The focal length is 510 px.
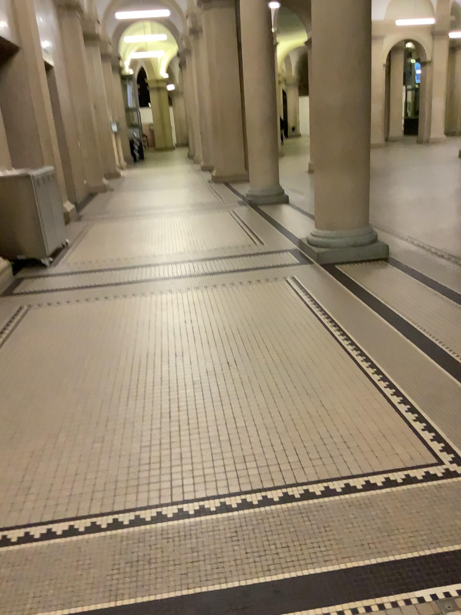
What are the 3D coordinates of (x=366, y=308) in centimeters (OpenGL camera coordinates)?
(98, 0, -370)

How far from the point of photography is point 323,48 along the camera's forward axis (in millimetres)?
4606

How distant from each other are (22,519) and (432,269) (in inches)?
147

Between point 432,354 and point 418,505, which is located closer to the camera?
point 418,505

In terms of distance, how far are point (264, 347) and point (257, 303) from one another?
0.83m

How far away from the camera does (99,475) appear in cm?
214

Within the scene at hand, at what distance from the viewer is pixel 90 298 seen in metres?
4.51

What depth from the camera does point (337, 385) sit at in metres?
2.70

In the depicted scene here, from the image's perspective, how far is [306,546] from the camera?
5.60ft

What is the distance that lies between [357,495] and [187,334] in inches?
72.5

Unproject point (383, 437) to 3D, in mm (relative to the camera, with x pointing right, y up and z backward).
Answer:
(666, -561, -2240)

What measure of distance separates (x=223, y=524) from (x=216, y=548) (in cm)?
11

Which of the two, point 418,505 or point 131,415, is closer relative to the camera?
point 418,505

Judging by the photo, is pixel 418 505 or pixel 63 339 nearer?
pixel 418 505

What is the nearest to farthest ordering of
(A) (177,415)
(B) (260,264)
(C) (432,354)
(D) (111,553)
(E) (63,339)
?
(D) (111,553) < (A) (177,415) < (C) (432,354) < (E) (63,339) < (B) (260,264)

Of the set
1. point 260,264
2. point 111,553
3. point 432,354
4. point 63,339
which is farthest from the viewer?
point 260,264

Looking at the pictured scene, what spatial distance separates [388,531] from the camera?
1.74m

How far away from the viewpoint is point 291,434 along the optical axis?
232 centimetres

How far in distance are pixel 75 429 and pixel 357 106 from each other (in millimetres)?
3766

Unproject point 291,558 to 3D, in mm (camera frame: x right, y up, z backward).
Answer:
(197, -806, -1664)

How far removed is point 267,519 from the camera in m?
1.84

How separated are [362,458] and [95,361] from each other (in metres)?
1.80

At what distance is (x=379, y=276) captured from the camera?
4421 millimetres
